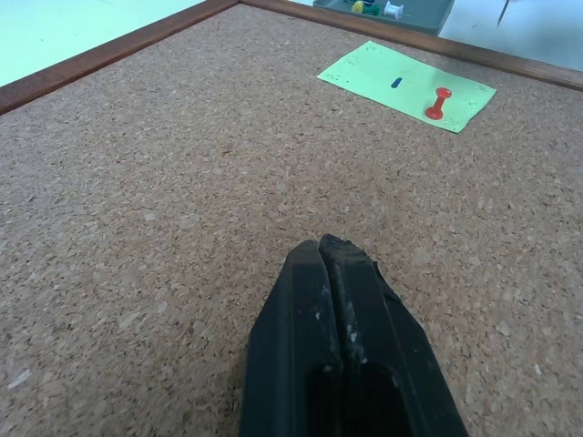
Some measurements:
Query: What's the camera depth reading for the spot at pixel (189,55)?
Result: Estimated at 190 mm.
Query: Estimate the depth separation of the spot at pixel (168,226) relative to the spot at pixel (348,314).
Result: About 48 mm.
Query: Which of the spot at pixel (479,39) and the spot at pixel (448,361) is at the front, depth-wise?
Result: It's the spot at pixel (448,361).
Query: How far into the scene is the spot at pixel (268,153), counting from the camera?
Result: About 138 mm from the camera.
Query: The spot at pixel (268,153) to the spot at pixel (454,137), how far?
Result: 78 mm
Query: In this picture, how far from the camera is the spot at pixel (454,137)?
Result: About 147 mm from the camera.
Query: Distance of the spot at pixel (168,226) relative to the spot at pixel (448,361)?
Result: Approximately 89 mm.
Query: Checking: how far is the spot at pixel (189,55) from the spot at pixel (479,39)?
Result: ~183 mm
